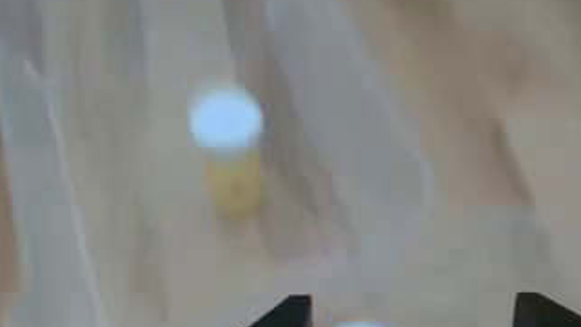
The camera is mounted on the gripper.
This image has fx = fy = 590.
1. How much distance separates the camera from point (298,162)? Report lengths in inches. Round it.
roughly 12 inches
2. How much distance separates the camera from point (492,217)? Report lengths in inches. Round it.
roughly 11 inches
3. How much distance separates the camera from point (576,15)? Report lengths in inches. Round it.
roughly 14 inches
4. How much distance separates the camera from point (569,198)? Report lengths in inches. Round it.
roughly 11 inches
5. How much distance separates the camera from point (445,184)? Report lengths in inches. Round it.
roughly 11 inches
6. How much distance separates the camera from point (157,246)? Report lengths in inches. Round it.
roughly 11 inches
